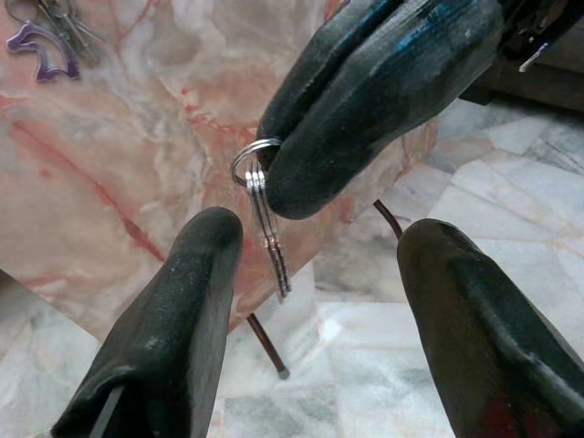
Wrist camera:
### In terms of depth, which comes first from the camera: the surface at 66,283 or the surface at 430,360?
the surface at 430,360

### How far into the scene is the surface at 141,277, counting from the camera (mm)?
553 millimeters

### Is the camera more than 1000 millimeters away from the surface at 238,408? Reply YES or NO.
NO

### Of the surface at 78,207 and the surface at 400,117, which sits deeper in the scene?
the surface at 78,207

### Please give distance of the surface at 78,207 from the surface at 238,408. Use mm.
630 millimeters

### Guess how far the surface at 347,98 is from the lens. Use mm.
84 millimeters

